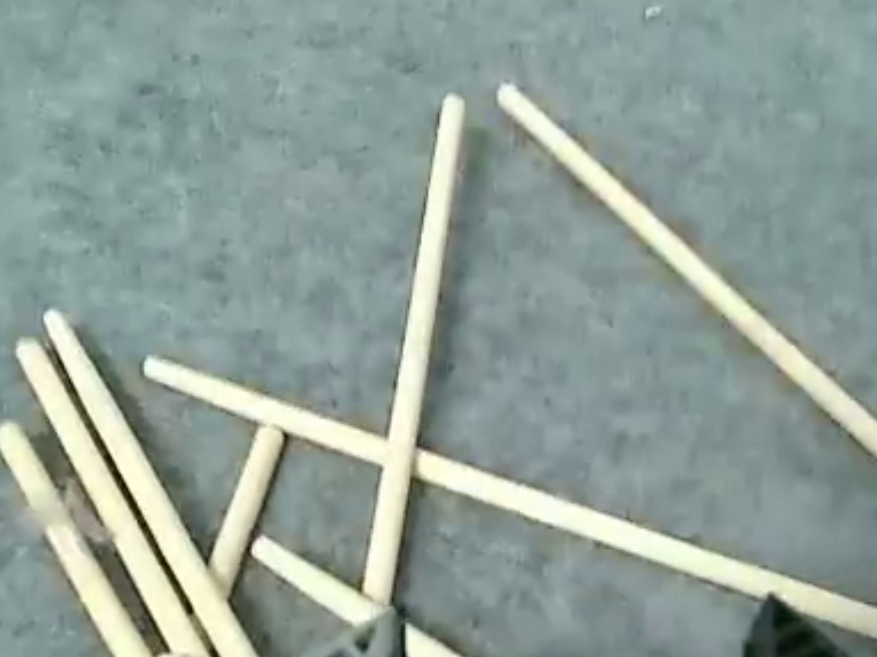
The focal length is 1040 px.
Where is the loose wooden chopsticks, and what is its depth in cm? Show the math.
Location: (417, 367)
Opposite edges: (376, 599), (454, 95)
Size in pixels = sqrt((454 - 376)**2 + (599 - 95)**2) = 510 px
True size ~ 9.0 cm
Distance = focal length * true size / size in pixels = 1040 * 9.0 / 510 = 18.4 cm
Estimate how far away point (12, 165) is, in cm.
18.8
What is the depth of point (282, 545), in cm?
16.7
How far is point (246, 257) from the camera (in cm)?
18.2
